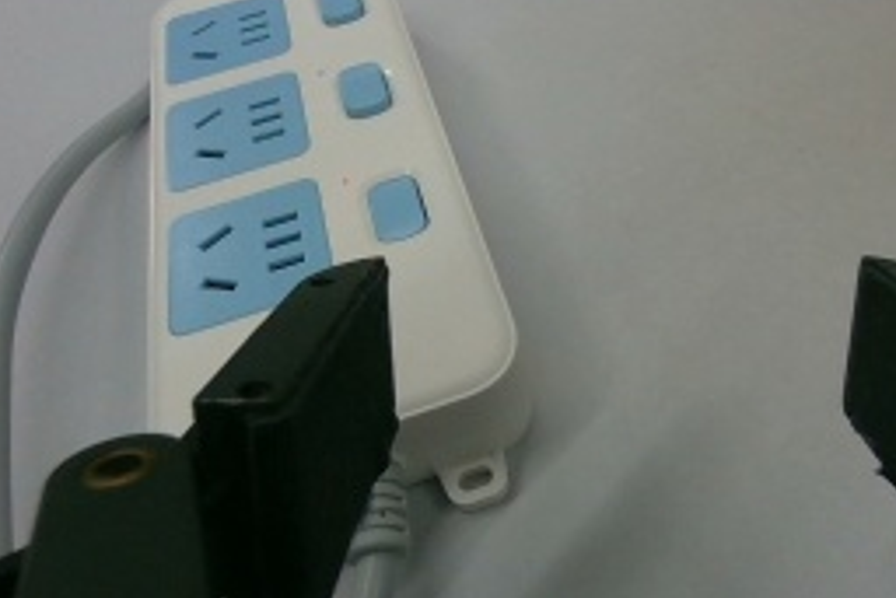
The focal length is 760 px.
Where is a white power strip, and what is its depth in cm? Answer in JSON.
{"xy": [306, 166], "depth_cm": 17.8}
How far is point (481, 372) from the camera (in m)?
0.140
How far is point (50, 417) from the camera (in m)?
0.174
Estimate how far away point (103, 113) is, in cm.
24.5
